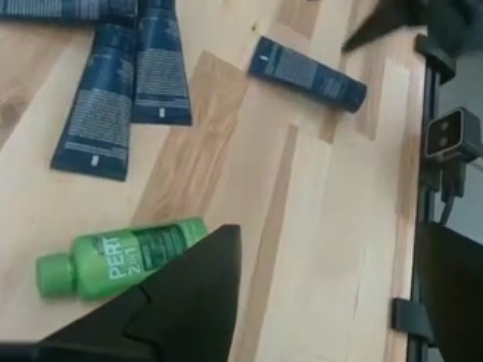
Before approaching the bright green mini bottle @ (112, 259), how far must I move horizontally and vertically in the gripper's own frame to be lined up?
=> 112 mm left and 95 mm down
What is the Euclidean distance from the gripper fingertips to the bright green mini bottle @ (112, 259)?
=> 202 mm
